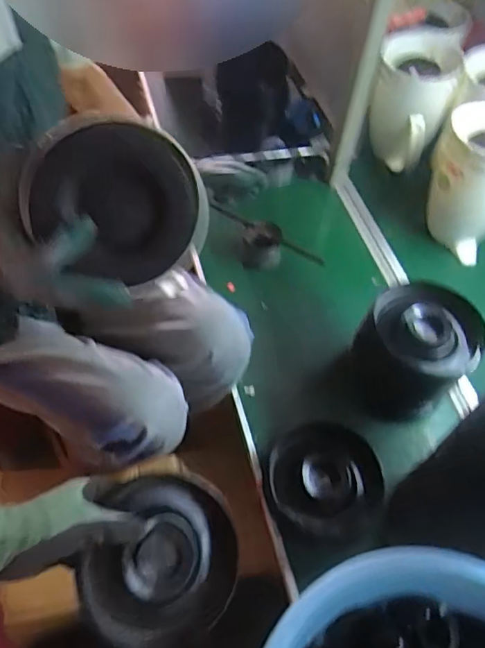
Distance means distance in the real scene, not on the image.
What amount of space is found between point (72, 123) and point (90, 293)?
152 mm

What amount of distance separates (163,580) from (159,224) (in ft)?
1.12

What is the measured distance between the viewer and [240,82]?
1.02 m

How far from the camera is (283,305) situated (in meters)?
0.87

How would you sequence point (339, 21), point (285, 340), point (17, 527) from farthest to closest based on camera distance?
point (339, 21) → point (285, 340) → point (17, 527)

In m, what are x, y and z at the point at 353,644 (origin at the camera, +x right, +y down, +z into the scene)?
(0.123, 0.353, 0.555)

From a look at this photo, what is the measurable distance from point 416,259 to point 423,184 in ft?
0.51

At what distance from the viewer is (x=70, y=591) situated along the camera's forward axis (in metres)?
0.64

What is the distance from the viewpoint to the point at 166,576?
0.49m

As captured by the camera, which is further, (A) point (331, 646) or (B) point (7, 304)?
(B) point (7, 304)

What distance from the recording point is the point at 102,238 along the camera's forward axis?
0.47 m

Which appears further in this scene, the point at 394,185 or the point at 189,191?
the point at 394,185

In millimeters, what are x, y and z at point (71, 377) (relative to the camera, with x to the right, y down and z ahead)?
(-215, 67, 632)

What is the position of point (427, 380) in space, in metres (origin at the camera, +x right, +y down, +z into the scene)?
(0.273, 0.083, 0.741)

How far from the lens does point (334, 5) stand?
98.4 centimetres

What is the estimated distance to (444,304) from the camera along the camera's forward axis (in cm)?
68.1

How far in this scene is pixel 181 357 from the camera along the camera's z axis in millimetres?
699

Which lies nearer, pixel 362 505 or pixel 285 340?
pixel 362 505

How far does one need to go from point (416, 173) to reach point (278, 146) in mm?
293

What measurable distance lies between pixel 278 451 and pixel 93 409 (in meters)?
0.26

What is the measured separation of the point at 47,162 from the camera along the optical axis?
17.38 inches

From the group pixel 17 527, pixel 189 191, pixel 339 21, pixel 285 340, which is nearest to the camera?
pixel 17 527

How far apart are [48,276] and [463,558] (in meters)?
0.50
